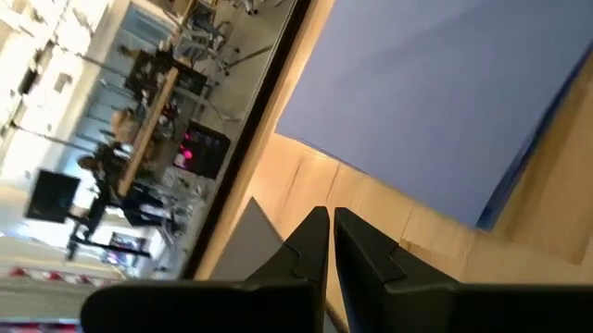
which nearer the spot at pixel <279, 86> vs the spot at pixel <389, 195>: the spot at pixel <389, 195>
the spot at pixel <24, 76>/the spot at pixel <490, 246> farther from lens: the spot at pixel <24, 76>
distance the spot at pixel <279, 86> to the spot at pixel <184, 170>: 280.6 cm
